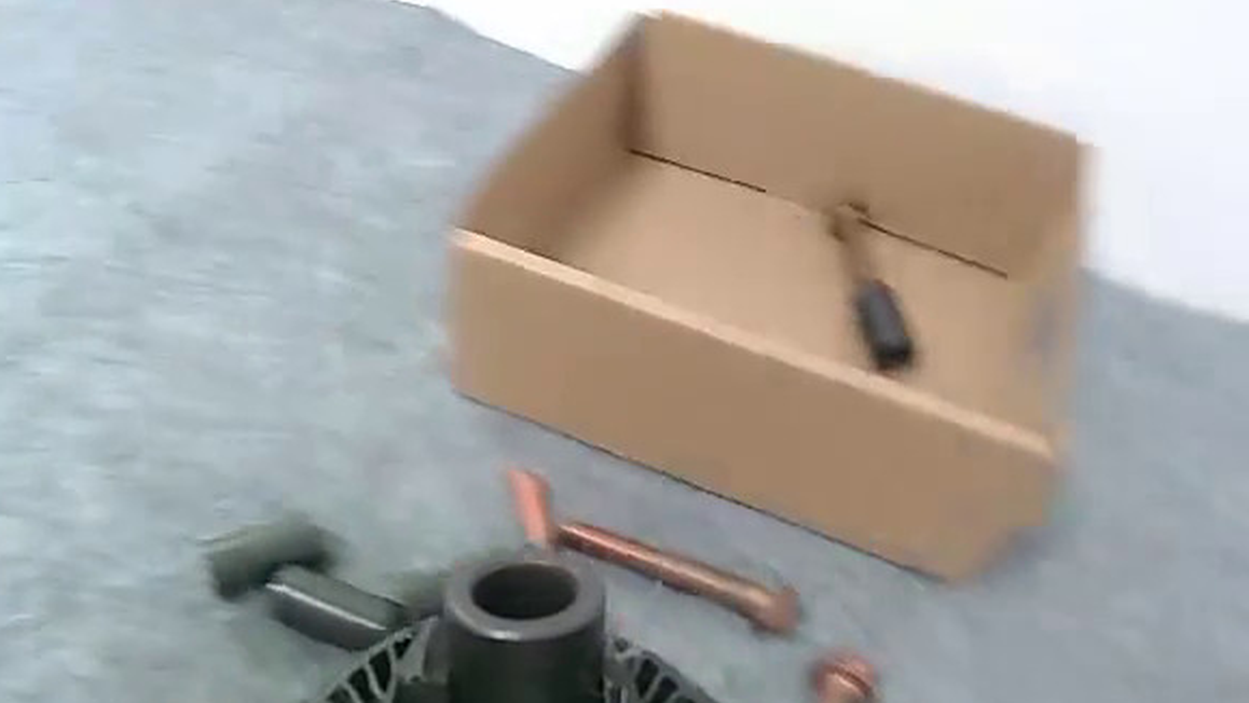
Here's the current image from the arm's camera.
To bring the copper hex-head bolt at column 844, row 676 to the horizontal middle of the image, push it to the left.
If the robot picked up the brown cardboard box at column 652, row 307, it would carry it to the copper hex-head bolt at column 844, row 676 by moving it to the right in the frame.
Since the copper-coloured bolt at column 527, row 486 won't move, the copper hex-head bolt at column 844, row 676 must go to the left in the image to meet it.
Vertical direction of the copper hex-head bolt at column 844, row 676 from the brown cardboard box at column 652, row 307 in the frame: down
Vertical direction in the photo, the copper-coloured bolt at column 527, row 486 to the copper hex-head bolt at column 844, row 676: down.
